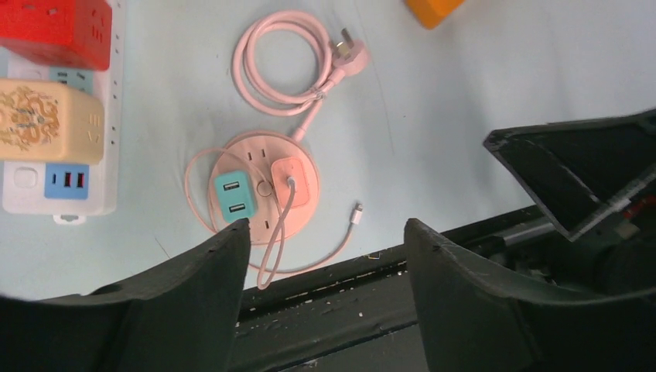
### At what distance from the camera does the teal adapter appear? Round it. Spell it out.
twenty-seven centimetres

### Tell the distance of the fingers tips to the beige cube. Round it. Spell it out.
twenty-two centimetres

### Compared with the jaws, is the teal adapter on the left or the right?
left

